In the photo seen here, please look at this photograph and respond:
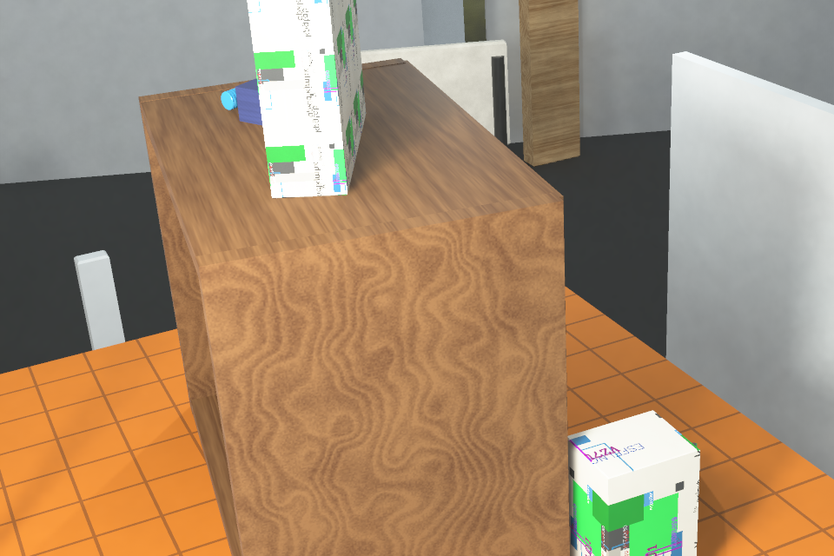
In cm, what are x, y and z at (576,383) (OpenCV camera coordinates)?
(15.4, 10.2, 122.1)

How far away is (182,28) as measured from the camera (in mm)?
4356

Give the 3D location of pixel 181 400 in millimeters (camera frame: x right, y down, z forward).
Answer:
(-232, 121, 1241)

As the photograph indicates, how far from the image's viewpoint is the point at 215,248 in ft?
2.59

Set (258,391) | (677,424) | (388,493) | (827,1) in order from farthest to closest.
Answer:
1. (827,1)
2. (677,424)
3. (388,493)
4. (258,391)

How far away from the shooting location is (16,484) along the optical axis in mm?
1128

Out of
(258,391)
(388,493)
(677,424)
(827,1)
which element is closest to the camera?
(258,391)

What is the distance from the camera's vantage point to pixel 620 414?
1.17 metres

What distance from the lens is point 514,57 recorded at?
4459mm

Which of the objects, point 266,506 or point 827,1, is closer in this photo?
point 266,506

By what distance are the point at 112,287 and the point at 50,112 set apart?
2401 mm

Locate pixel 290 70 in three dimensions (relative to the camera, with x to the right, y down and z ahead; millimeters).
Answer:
(-82, -134, 819)

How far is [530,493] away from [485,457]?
51 millimetres

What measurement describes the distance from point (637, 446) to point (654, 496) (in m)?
0.04

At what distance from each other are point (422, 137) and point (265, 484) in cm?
28.7

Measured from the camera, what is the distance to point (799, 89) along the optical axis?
14.962 ft

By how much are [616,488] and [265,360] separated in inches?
10.44

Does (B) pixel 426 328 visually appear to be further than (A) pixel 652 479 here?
No

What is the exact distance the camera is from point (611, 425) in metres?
0.93

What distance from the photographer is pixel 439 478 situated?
2.885 ft

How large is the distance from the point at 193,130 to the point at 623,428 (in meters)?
0.41

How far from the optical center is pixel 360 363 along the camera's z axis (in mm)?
824
